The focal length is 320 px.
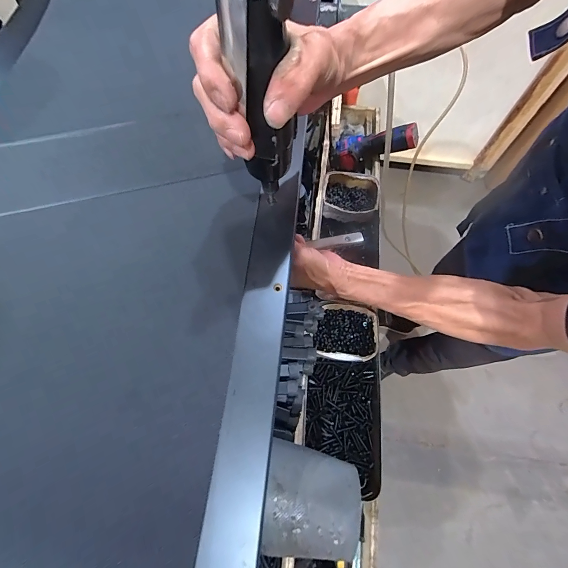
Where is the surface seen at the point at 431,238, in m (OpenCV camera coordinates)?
(0.655, -0.201, 1.444)

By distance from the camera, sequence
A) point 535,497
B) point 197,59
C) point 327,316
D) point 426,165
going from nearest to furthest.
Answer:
point 197,59 → point 327,316 → point 535,497 → point 426,165

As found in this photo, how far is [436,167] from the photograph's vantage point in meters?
1.47

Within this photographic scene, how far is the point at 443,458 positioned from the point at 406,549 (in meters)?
0.30

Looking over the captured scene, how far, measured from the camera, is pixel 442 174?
4.837ft

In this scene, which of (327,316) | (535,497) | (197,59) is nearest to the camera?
(197,59)

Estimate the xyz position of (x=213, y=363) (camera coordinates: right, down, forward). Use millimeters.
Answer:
(-67, 76, 303)

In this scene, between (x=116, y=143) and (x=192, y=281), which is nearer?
(x=192, y=281)

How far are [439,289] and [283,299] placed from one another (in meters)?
0.21

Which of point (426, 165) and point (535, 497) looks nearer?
point (535, 497)

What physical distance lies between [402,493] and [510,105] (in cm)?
140.2

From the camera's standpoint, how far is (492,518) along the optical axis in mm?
1005

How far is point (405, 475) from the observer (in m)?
1.02

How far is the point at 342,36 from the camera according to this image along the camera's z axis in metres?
0.27

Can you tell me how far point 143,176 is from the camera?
0.38m

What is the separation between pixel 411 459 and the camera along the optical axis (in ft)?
3.42

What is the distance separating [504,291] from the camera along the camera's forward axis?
0.39m

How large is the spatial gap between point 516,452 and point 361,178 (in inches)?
41.41

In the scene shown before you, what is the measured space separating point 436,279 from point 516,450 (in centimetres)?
103.4

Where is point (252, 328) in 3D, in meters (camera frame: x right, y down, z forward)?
(-0.032, 0.045, 0.318)

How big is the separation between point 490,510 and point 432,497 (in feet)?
0.56

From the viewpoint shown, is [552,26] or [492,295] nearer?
[552,26]

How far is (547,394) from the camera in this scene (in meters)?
1.14
